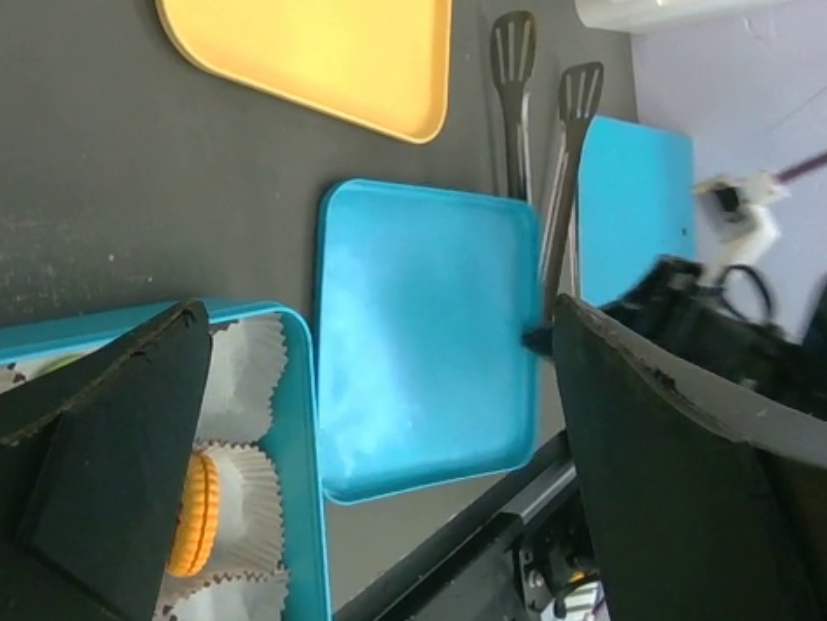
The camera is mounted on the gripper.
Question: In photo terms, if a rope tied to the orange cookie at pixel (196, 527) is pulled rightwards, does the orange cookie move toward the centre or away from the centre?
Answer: toward the centre

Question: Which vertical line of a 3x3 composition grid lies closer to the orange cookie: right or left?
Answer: left

